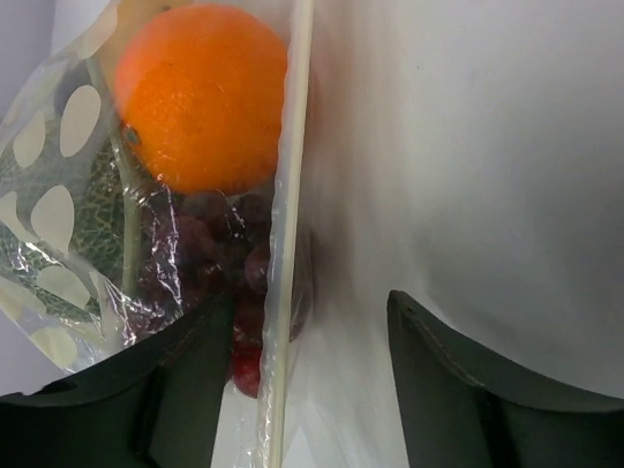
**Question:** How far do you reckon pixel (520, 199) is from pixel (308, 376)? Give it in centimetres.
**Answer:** About 12.9 centimetres

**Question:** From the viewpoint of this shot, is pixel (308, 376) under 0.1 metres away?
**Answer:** Nope

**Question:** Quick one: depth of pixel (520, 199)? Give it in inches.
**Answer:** About 4.8 inches

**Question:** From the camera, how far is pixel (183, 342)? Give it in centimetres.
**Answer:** About 9.7 centimetres

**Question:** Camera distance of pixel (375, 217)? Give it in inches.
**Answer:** About 6.6 inches

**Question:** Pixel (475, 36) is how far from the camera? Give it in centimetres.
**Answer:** About 13.0 centimetres

